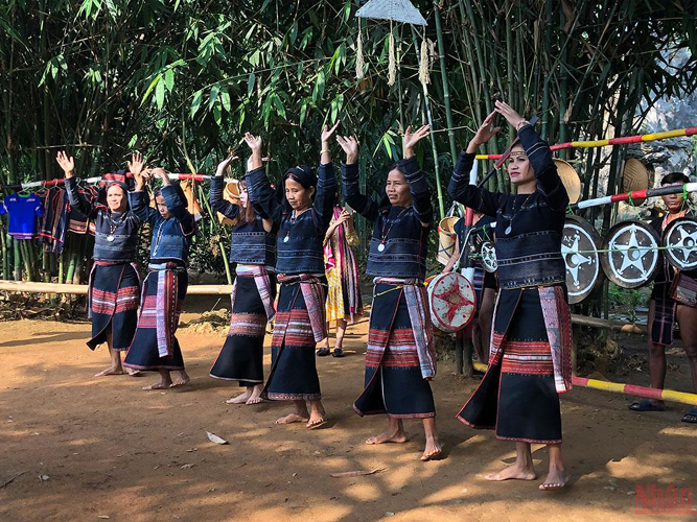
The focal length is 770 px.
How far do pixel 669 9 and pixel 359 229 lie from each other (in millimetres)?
6552

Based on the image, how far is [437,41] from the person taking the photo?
18.7ft

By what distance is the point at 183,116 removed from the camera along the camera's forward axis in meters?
7.64

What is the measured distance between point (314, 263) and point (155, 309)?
1509 mm

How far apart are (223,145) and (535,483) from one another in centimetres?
702

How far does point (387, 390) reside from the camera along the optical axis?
4.10m

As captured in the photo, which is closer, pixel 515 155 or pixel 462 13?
pixel 515 155

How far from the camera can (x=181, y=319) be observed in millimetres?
9432

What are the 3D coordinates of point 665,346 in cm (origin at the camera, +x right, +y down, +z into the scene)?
(205, 55, 500)

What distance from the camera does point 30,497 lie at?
131 inches

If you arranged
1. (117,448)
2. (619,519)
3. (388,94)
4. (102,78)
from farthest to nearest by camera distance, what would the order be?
1. (102,78)
2. (388,94)
3. (117,448)
4. (619,519)

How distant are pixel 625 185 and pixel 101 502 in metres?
3.68

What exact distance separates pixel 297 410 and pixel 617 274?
210 centimetres

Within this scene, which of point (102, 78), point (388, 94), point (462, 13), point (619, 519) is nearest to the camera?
point (619, 519)

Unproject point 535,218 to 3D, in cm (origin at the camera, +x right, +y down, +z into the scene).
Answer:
(86, -19, 353)

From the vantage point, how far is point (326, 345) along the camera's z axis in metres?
7.06

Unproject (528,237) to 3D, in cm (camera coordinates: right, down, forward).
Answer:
(83, -11, 354)

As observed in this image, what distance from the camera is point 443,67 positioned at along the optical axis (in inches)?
211

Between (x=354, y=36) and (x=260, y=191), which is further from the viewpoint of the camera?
(x=354, y=36)

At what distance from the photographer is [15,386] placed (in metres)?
5.73

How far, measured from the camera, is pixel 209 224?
1116 centimetres

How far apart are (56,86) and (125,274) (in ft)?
12.2

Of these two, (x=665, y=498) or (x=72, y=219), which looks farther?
(x=72, y=219)
